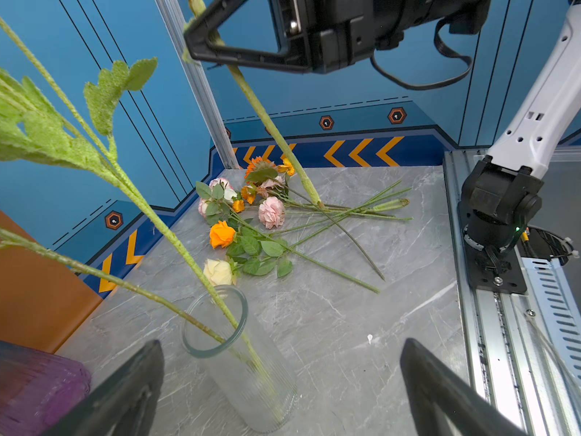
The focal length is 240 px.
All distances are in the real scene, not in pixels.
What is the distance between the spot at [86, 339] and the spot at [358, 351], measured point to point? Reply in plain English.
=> The estimated distance from the spot at [358, 351] to the spot at [86, 339] is 54.2 centimeters.
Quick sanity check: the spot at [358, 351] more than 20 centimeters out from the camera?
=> Yes
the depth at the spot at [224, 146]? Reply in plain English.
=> The spot at [224, 146] sits 92.7 centimeters from the camera.
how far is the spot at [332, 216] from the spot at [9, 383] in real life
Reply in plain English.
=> The distance of the spot at [9, 383] from the spot at [332, 216] is about 59.3 centimeters.
